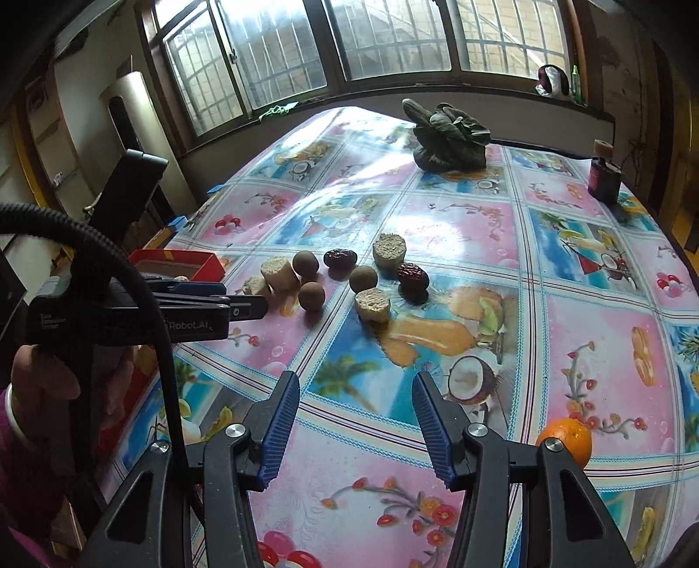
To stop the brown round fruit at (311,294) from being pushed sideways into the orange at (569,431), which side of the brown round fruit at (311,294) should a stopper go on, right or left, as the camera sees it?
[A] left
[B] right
[B] right

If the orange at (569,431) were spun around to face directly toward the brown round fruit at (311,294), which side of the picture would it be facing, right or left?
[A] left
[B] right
[A] left

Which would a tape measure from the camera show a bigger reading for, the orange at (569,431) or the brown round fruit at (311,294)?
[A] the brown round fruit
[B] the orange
[A] the brown round fruit

